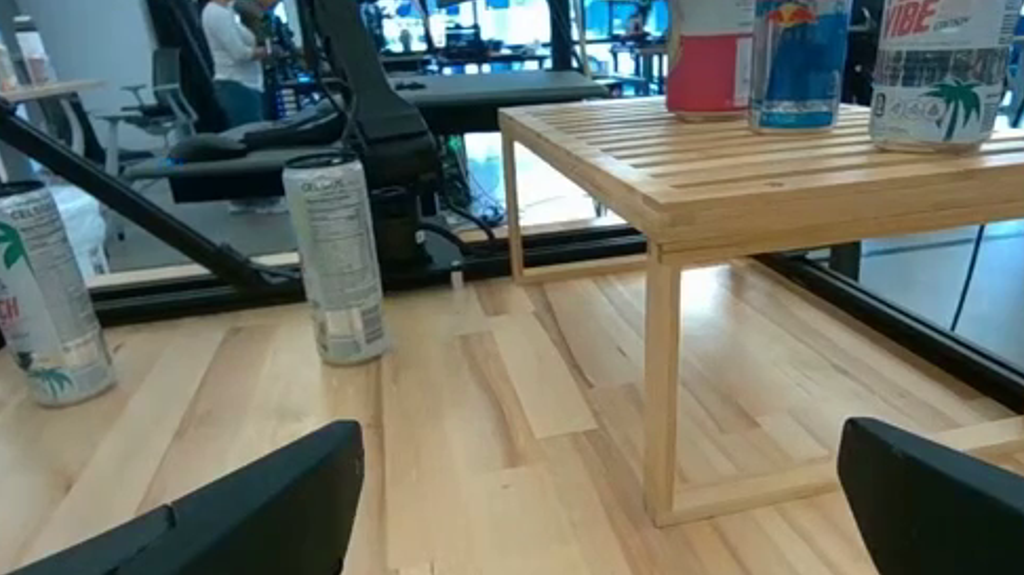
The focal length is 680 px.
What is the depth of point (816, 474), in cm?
37.1
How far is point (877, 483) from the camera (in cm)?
9.7
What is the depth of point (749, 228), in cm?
29.1
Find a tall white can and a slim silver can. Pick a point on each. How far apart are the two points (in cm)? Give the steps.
Tall white can: at (323, 177), depth: about 47.6 cm
Slim silver can: at (9, 220), depth: about 44.2 cm
Difference across the image: about 19.9 cm
Depth difference = 47.6 - 44.2 = 3.4 cm
Total distance = sqrt(difference across the image^2 + depth difference^2) = sqrt(19.9^2 + 3.4^2) = 20.2 cm
